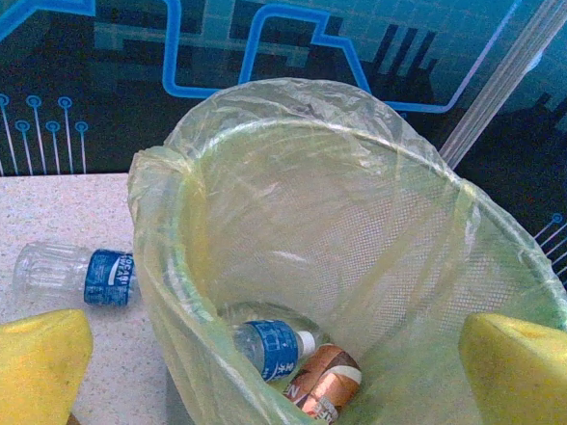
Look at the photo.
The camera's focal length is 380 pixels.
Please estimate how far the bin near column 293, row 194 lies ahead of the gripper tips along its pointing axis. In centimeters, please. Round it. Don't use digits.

Twenty-five centimetres

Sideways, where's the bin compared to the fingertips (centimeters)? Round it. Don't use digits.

Two centimetres right

